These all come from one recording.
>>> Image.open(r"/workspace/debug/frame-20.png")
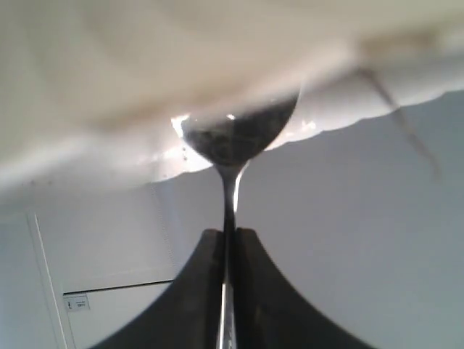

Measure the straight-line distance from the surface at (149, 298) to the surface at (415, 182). I'd say 913 mm.
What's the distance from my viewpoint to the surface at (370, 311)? About 777 mm.
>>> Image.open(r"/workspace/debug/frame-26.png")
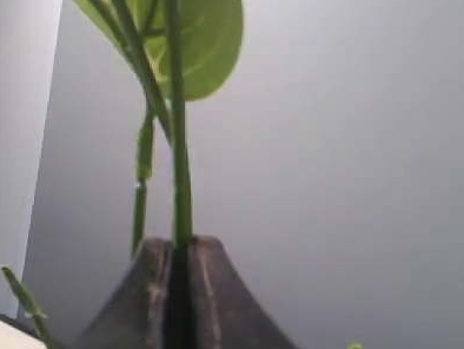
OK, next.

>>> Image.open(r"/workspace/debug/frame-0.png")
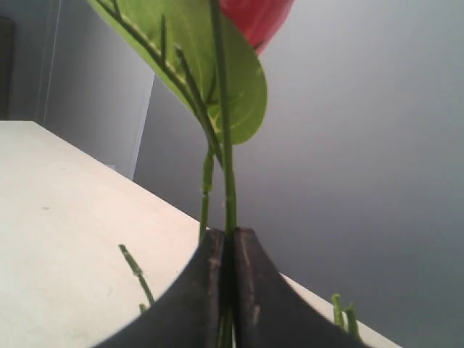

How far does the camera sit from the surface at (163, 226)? It's 601 mm away.
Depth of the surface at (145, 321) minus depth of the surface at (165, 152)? -848 mm, approximately.
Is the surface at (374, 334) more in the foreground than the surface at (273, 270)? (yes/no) No.
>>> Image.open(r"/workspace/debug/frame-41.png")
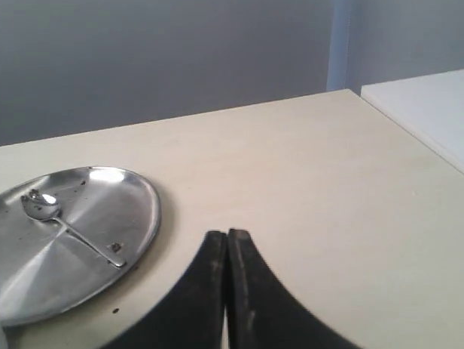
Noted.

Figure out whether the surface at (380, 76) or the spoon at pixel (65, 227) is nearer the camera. Closer: the spoon at pixel (65, 227)
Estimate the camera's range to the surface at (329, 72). Around 1023 mm.
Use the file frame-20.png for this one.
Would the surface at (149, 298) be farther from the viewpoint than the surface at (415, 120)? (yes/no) Yes.
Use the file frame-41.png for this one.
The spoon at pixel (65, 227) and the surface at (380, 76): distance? Roughly 830 mm in a straight line.
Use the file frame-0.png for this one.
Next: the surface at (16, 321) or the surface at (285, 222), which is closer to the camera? The surface at (16, 321) is the nearer one.
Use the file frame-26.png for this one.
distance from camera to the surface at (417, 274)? I'd say 759 mm.
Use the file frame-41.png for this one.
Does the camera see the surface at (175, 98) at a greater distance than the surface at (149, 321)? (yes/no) Yes.
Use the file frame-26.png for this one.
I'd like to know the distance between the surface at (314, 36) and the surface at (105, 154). Approximately 371 mm.
